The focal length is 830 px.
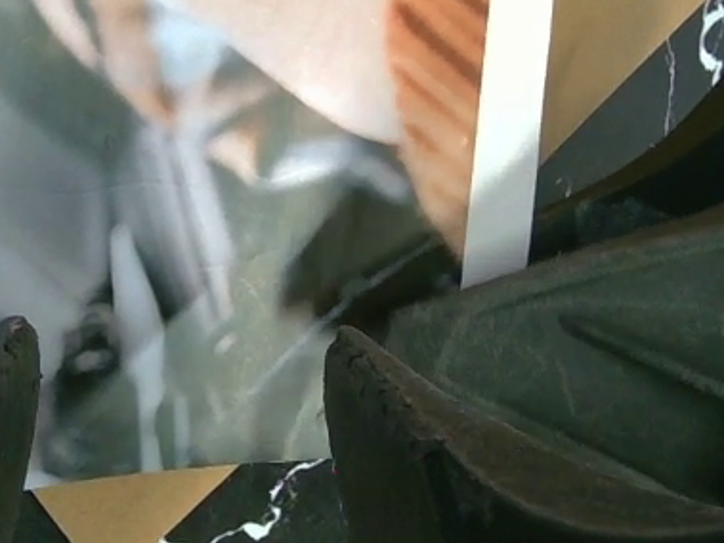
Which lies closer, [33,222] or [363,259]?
[33,222]

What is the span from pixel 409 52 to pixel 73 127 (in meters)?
0.09

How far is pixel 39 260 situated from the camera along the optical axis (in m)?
0.14

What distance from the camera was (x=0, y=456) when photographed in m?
0.11

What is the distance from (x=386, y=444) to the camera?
10.4cm

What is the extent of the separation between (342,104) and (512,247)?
0.06 metres

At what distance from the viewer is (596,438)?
182 mm

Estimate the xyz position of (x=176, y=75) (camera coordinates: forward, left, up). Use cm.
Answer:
(15.0, 3.4, 3.7)

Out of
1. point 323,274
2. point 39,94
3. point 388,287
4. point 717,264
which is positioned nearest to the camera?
point 39,94

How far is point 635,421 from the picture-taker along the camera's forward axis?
7.17 inches

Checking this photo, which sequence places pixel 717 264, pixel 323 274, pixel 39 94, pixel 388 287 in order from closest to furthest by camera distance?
pixel 39 94 → pixel 717 264 → pixel 323 274 → pixel 388 287

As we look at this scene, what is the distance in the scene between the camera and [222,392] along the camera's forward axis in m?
0.18

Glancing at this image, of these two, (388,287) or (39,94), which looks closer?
(39,94)

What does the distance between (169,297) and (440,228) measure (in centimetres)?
8.9

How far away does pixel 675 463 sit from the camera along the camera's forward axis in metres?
0.18

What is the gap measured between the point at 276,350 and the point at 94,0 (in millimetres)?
91

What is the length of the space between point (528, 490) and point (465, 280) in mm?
144

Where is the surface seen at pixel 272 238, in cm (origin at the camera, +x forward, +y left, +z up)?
(18.1, 2.0, 0.7)

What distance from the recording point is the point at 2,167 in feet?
0.42

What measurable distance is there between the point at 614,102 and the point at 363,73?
128mm

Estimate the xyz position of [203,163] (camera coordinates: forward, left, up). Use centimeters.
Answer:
(16.1, 3.1, 2.1)

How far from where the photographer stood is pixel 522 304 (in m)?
0.18
